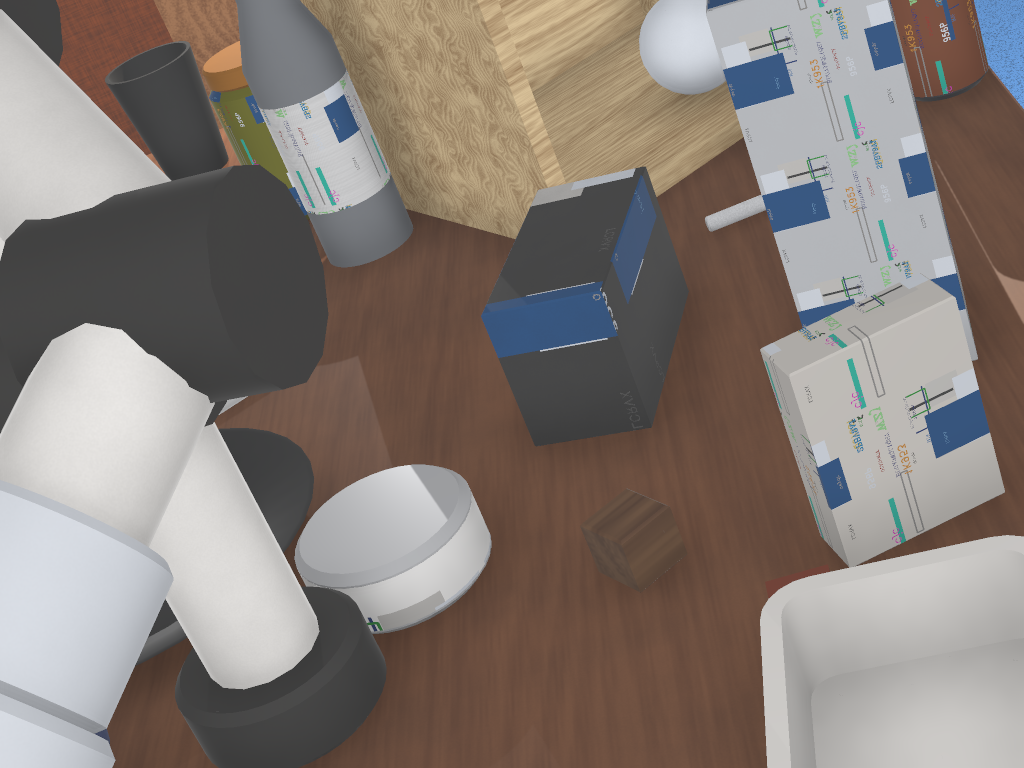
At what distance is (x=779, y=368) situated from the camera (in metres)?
0.64

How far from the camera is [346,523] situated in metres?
0.77

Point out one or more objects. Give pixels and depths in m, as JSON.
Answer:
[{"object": "can", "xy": [397, 545], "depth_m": 0.735}]

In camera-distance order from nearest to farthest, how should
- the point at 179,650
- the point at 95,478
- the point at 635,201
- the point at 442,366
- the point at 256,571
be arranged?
the point at 95,478 < the point at 256,571 < the point at 179,650 < the point at 635,201 < the point at 442,366

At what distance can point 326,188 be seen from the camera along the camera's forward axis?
1.07m

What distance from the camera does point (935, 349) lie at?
0.64 m

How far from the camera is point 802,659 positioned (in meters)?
0.61

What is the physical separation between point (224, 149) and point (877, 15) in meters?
0.77

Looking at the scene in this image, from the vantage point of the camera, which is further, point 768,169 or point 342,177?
point 342,177

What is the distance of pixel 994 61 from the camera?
2.98 meters

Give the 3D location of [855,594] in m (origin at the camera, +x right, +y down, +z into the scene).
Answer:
(0.121, 0.074, 0.600)

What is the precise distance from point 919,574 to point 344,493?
0.966 feet

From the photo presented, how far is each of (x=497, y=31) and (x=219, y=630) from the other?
15.97 inches

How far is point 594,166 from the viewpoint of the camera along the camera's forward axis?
1.06 meters

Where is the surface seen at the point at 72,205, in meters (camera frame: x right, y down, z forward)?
(-0.124, -0.051, 0.480)

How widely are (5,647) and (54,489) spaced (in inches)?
1.74

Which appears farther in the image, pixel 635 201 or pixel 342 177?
pixel 342 177

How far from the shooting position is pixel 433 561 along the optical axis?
2.393 ft
